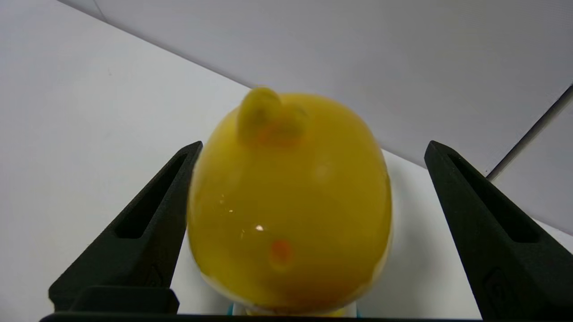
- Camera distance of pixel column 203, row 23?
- 25.3 cm
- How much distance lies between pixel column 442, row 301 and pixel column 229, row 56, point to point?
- 24.4 cm
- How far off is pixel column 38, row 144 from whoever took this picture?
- 22.8 cm
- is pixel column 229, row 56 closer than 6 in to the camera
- nope
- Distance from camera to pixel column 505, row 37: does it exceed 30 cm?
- nope
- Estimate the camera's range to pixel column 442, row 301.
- 16.1 cm
